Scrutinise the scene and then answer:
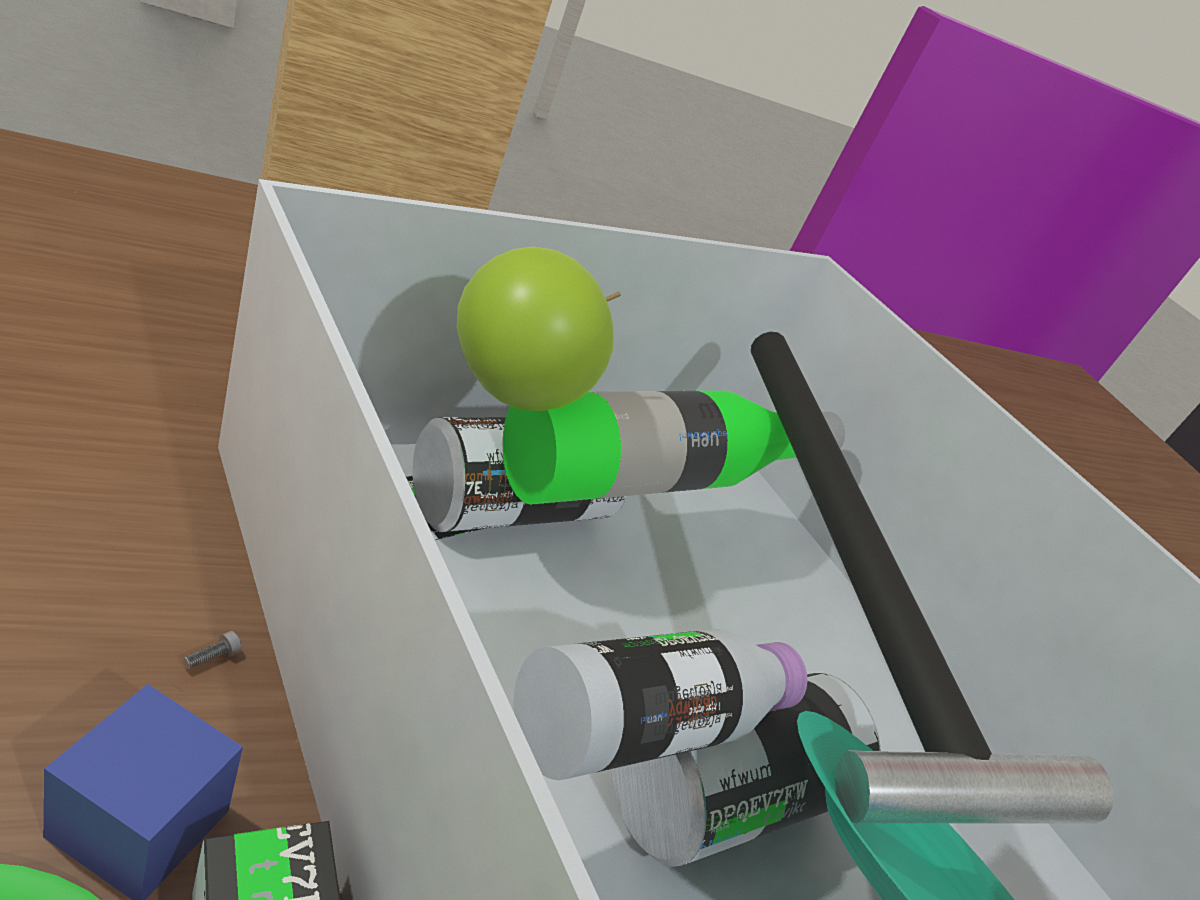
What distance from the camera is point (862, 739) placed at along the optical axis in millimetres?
438

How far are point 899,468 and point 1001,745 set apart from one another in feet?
0.598

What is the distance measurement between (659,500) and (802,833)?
9.77 inches

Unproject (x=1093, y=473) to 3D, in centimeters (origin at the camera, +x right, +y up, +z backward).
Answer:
(52.9, -2.5, -96.7)

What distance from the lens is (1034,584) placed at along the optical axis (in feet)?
1.739

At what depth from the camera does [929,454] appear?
0.587 metres

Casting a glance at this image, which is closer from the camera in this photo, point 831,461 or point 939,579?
point 831,461

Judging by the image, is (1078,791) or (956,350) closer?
(1078,791)

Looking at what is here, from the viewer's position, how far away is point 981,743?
0.369m

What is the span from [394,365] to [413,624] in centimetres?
27.9

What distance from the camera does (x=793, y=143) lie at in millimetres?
4452

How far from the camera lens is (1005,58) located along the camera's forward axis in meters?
1.233

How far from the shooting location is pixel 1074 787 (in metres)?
0.363

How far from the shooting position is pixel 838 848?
459mm

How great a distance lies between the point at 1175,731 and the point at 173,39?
2.971 m

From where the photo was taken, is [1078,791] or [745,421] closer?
[1078,791]

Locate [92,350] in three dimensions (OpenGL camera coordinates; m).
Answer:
(-0.312, 0.061, -0.554)
